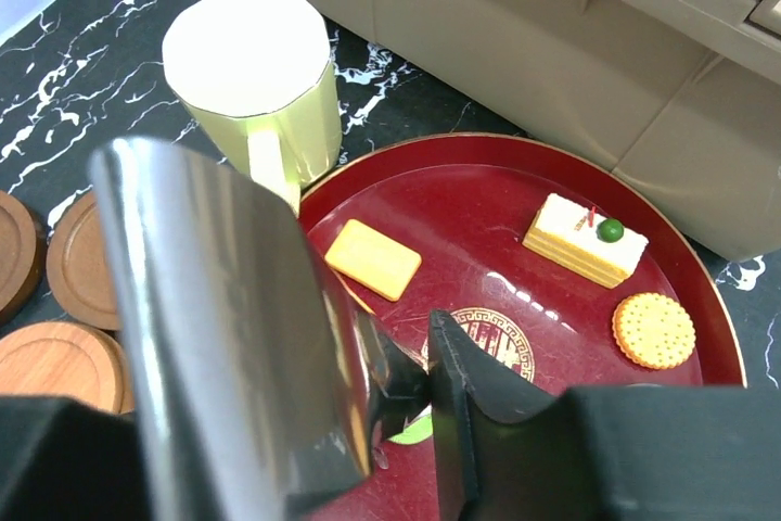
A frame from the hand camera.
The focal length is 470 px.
In reality, the yellow layered cake slice @ (575, 238) is 4 centimeters wide.
To fit around the round yellow biscuit, the fingers should spread 5 centimeters.
Physically, the yellow layered cake slice @ (575, 238) is about 6 centimeters in length.
The yellow layered cake slice @ (575, 238) is at a depth of 28 centimeters.
